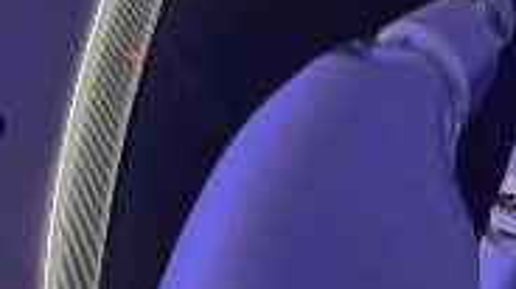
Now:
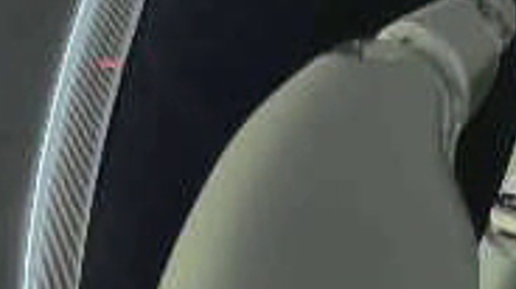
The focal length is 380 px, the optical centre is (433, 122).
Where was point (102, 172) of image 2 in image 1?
[122, 169]
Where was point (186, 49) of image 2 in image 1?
[208, 43]
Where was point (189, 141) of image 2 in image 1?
[212, 136]
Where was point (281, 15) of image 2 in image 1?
[307, 12]
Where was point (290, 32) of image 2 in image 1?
[315, 29]
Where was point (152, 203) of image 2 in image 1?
[174, 197]
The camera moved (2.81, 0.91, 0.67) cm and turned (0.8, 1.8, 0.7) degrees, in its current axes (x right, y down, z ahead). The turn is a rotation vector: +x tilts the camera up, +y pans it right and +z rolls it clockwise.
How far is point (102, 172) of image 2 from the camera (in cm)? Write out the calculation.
In image 1: (122, 169)
Lens distortion: too large to triangulate
Depth ≈ 97.0 cm
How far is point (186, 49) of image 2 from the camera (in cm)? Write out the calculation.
In image 1: (208, 43)
Lens distortion: too large to triangulate
Depth ≈ 90.7 cm
